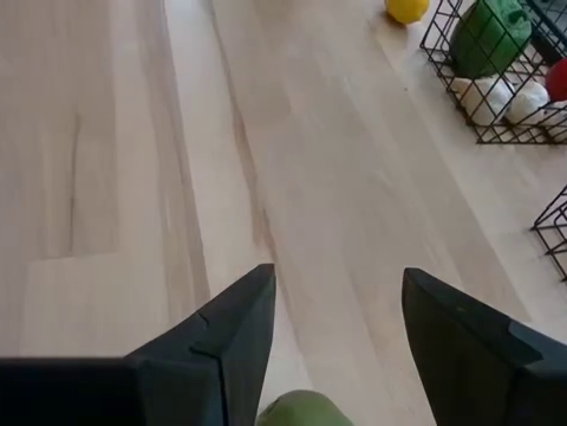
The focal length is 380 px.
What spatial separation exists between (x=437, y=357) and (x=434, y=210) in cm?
25.6

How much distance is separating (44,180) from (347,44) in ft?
1.07

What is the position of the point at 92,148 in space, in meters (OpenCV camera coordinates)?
(-0.128, -0.043, 0.265)

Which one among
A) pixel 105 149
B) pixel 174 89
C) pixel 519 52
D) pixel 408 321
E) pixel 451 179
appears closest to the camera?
pixel 408 321

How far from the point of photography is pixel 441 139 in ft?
1.23

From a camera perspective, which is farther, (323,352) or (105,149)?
(105,149)

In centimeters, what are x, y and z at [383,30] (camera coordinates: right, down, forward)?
(12.2, -22.2, 45.9)

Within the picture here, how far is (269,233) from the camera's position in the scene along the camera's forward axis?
0.26 m

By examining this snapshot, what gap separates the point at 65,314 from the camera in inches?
8.14

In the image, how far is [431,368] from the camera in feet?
0.28

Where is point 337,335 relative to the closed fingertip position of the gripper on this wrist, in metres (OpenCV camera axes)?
(0.016, 0.057, 0.128)

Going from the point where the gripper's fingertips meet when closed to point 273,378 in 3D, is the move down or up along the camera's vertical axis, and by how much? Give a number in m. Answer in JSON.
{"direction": "down", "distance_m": 0.073}

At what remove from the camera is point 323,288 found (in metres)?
0.25

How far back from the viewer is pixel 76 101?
0.28 meters

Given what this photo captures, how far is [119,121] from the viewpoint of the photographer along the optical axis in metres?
0.28

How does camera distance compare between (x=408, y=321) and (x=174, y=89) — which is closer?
(x=408, y=321)

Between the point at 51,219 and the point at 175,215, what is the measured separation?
70 millimetres

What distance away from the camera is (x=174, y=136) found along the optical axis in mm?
289

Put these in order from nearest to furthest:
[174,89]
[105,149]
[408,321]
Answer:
[408,321], [105,149], [174,89]

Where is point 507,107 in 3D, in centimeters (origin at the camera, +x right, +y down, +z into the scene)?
(21.9, -10.3, 36.0)

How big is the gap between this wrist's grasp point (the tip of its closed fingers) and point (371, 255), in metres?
0.17

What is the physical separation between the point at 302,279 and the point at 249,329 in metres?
0.18

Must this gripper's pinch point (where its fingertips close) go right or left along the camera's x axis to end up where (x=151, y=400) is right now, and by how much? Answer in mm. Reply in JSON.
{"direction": "left", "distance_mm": 30}

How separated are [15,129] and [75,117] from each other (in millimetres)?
35

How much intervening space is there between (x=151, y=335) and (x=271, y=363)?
68mm

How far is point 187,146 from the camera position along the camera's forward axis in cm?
28.7

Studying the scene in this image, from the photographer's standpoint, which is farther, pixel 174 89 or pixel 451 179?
pixel 451 179
